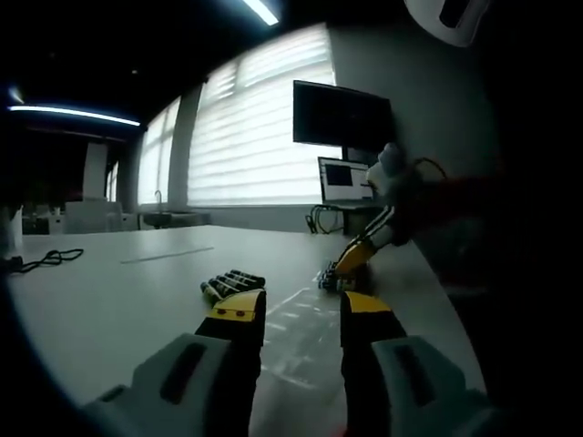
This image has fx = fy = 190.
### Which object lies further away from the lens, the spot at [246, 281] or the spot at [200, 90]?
The spot at [200, 90].

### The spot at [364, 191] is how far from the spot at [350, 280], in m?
0.85 metres.

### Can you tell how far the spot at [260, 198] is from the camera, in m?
1.59 metres.

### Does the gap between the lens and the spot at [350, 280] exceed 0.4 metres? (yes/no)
No.

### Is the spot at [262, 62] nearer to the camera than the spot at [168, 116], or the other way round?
The spot at [262, 62].

